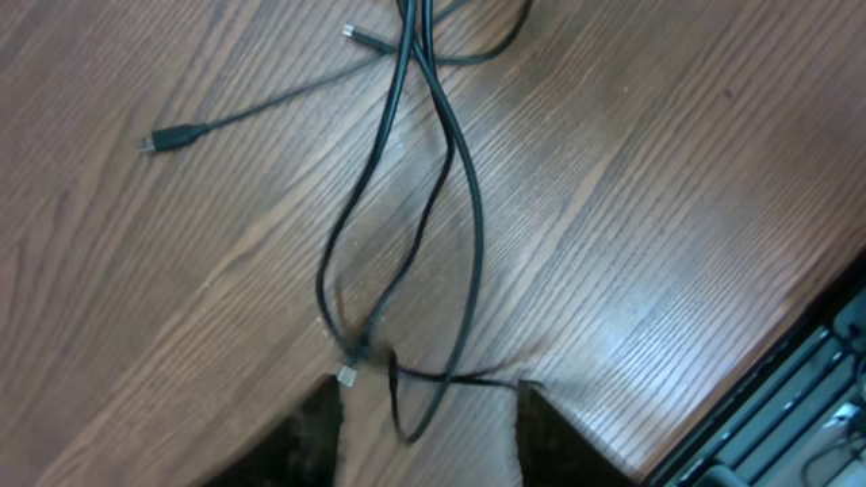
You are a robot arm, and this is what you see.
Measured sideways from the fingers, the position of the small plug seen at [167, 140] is 19.5 centimeters left.
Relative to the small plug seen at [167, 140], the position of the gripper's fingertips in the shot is lower.
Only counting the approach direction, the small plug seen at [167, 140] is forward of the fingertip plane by 24.8 centimeters.
